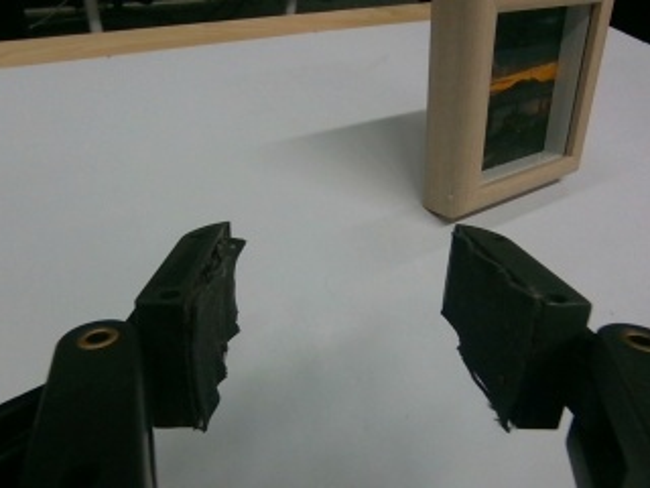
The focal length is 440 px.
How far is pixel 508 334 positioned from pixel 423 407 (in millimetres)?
123

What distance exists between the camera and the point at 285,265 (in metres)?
0.227

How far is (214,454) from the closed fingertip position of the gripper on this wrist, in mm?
94

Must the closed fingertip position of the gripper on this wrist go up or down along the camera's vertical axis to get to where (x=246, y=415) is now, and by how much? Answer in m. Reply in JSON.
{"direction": "down", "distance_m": 0.060}

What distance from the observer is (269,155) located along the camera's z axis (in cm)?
29.0

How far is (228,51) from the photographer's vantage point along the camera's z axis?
385 millimetres

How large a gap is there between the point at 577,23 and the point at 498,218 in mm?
121

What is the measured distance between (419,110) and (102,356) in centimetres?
34.1

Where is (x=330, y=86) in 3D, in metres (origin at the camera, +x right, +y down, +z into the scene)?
(0.004, -0.131, 0.369)

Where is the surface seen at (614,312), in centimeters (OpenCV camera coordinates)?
(15.3, 3.6, 24.1)

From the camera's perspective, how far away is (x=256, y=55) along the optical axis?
1.276ft

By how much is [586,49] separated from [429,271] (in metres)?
0.169

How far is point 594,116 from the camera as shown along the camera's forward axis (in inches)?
15.83

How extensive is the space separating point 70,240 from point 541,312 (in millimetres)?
218

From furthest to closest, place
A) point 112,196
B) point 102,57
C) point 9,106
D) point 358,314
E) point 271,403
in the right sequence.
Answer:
point 102,57, point 9,106, point 112,196, point 358,314, point 271,403

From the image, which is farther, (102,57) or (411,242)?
(102,57)

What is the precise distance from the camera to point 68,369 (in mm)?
60

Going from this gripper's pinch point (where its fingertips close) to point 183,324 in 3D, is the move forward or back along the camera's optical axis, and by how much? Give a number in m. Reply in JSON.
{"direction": "back", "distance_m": 0.043}

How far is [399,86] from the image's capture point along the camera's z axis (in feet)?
1.269

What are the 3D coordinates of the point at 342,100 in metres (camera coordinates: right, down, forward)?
(0.013, -0.115, 0.355)

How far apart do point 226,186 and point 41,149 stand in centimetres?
11.6

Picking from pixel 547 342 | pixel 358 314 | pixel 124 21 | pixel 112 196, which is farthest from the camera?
pixel 124 21

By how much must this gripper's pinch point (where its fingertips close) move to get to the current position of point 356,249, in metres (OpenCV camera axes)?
(0.014, -0.005, 0.130)

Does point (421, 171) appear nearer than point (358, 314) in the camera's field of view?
No

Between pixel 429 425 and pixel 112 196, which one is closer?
pixel 429 425

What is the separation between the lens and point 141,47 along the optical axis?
1.338 feet

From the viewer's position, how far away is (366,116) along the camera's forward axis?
13.49 inches
